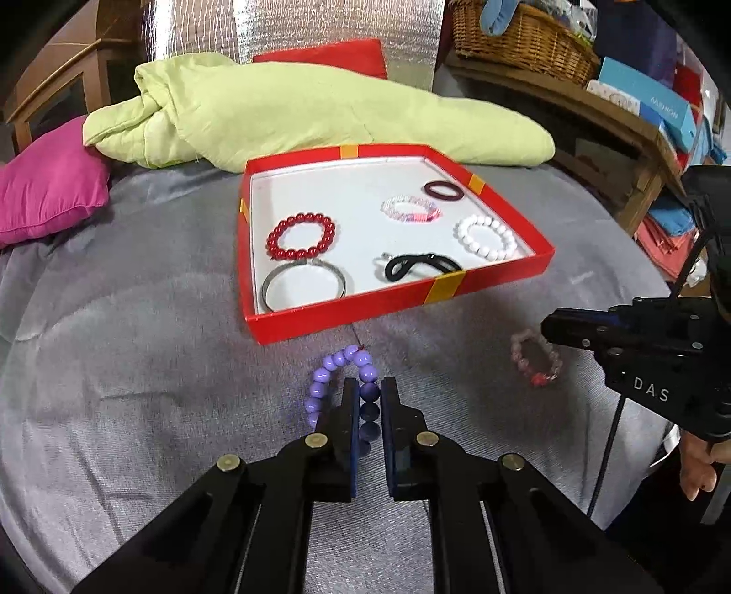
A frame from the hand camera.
Find which of point [557, 330] and point [461, 123] lies farther from the camera.
Answer:
That's point [461, 123].
Could you estimate how far the grey cloth near [137, 366] is from the camera?
Answer:
The depth is 153 millimeters.
Tell me the distance between point [313, 141] and the grey cloth near [137, 366].
Answer:
The distance is about 352 millimeters.
Work out how far point [144, 391] is from the camera's viewpoint.
Answer:
About 141 millimeters from the camera.
Is point [427, 148] less than 270 millimeters from the camera?
Answer:
Nope
Report the depth value at point [476, 151].
Answer:
Its depth is about 394 millimeters.
Guess how far point [509, 146] is from the lens.
Answer:
The camera is 401 millimeters from point [509, 146].
